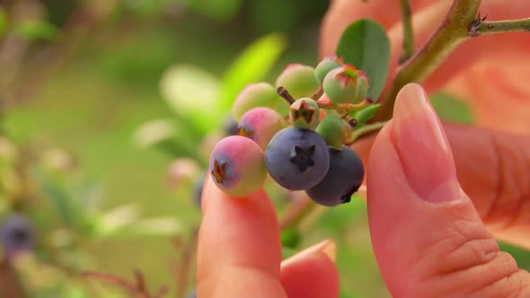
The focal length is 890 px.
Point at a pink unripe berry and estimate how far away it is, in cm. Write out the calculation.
Position in the image: (237, 166)
Opposite edges: (227, 136), (248, 195)
Size in pixels = √((248 - 227)² + (195 - 136)²) = 63 px
True size ≈ 1.1 cm
Depth = focal length · true size / size in pixels = 890 · 1.1 / 63 = 15.5 cm
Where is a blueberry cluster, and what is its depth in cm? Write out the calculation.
Position in the image: (296, 134)
Opposite edges: (217, 184), (368, 85)
Size in pixels = √((368 - 217)² + (184 - 85)²) = 181 px
True size ≈ 3.0 cm
Depth = focal length · true size / size in pixels = 890 · 3.0 / 181 = 14.8 cm
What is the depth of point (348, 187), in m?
0.148
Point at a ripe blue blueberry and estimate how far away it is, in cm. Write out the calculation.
Position in the image: (297, 158)
Opposite edges: (265, 151), (329, 166)
Size in pixels = √((329 - 265)² + (166 - 151)²) = 66 px
True size ≈ 1.1 cm
Depth = focal length · true size / size in pixels = 890 · 1.1 / 66 = 14.8 cm
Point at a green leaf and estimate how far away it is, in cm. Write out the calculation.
Position in the image: (366, 52)
Opposite edges: (355, 21), (380, 94)
Size in pixels = √((380 - 355)² + (94 - 21)²) = 77 px
True size ≈ 1.4 cm
Depth = focal length · true size / size in pixels = 890 · 1.4 / 77 = 16.2 cm
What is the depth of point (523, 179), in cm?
20.8
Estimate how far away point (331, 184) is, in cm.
14.8
